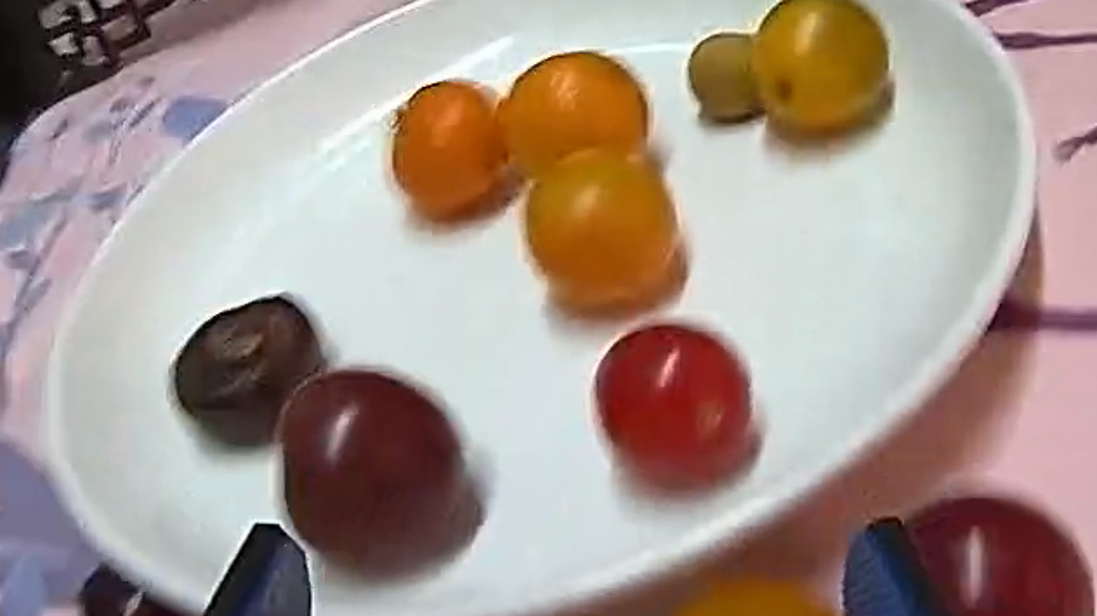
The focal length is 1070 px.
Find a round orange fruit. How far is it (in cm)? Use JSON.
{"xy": [564, 104], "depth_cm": 26.7}
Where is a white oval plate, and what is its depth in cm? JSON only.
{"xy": [854, 269], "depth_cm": 23.8}
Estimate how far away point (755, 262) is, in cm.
25.1
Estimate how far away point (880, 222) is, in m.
0.244
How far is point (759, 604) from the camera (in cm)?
15.4
